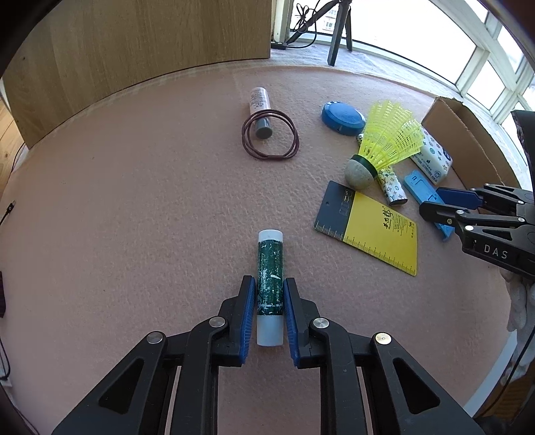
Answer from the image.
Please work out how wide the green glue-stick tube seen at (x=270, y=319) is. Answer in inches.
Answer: 0.6
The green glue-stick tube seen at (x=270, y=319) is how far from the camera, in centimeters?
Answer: 10.8
